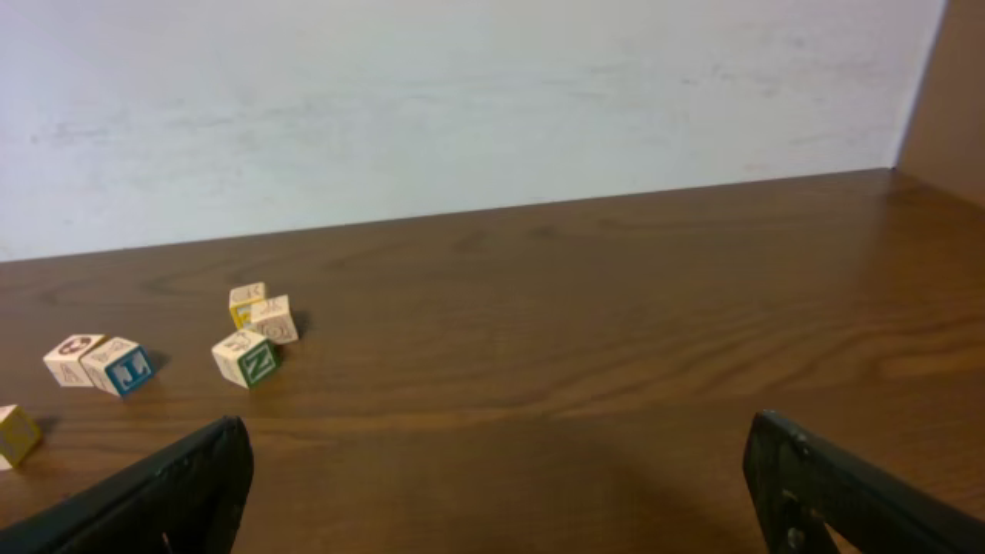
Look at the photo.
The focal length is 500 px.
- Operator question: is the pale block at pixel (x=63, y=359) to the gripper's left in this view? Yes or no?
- yes
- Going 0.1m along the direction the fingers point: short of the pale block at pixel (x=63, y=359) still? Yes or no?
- yes
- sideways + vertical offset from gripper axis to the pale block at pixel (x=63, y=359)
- 0.322m to the left and 0.142m down
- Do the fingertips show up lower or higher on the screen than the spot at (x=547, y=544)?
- higher
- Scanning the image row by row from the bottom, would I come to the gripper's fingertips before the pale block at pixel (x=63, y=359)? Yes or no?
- yes
